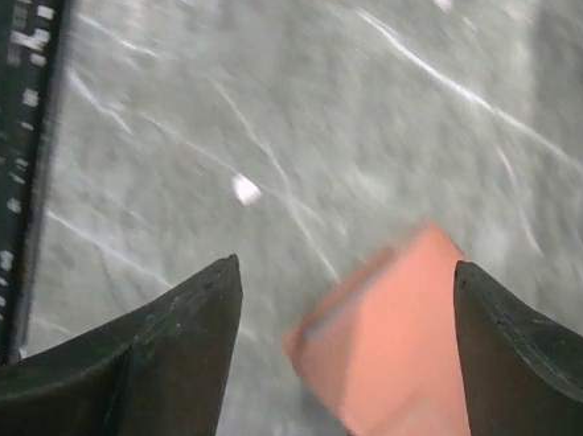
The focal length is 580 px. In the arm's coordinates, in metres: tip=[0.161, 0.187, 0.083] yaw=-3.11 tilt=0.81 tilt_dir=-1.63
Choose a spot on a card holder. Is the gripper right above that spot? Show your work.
Card holder: pixel (397, 379)
Going straight down, the gripper lands at: (333, 239)
Error right in the picture ≈ 0.021 m
Error up in the picture ≈ -0.046 m
Picture right, in the arm's axes = (cos(yaw), sin(yaw)) = (cos(-3.11), sin(-3.11)) = (-1.000, -0.032)
Picture up, in the arm's axes = (-sin(yaw), cos(yaw)) = (0.032, -1.000)
Move = error right × picture right + error up × picture up = 0.021 × (-1.000, -0.032) + (-0.046) × (0.032, -1.000) = (-0.022, 0.045) m
Target = tip + move = (0.161, 0.187) + (-0.022, 0.045) = (0.139, 0.232) m
Distance to move = √((-0.022)² + 0.045²) = 0.050 m
Lined up (within 0.02 m)? 0.050 ≥ 0.02, so no
